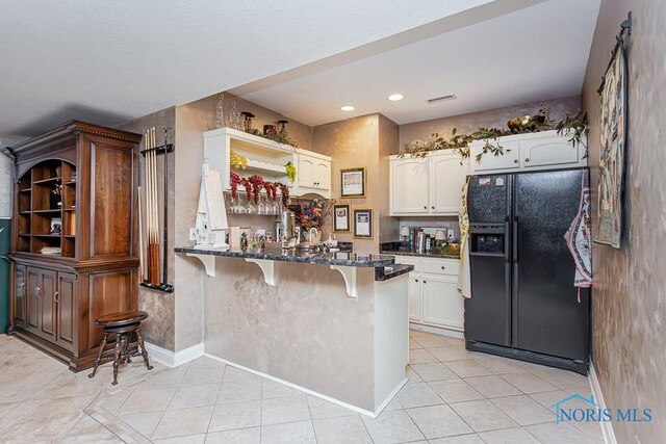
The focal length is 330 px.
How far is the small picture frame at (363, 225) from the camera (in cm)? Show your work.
Edge pixels: (362, 209), (362, 238)
Real size ~ 37.1 cm
Apparent size = 238 - 209 = 29 px
Distance = focal length * real size / apparent size = 330 * 37.1 / 29 = 422.2 cm
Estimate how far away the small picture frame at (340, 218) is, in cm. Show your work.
Edge pixels: (342, 204), (342, 232)
Real size ~ 37.6 cm
Apparent size = 232 - 204 = 28 px
Distance = focal length * real size / apparent size = 330 * 37.6 / 28 = 443.1 cm
